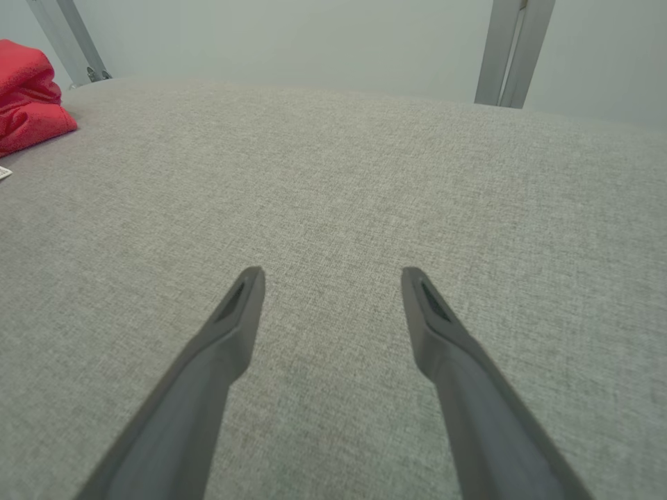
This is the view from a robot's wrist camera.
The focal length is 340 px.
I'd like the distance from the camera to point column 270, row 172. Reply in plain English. Point column 270, row 172 appears at a camera distance of 22 centimeters.
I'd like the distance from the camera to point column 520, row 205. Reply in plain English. Point column 520, row 205 appears at a camera distance of 18 centimeters.
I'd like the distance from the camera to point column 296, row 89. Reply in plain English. Point column 296, row 89 appears at a camera distance of 33 centimeters.
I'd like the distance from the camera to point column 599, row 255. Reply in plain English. Point column 599, row 255 appears at a camera distance of 15 centimeters.
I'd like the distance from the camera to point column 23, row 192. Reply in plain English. Point column 23, row 192 appears at a camera distance of 24 centimeters.
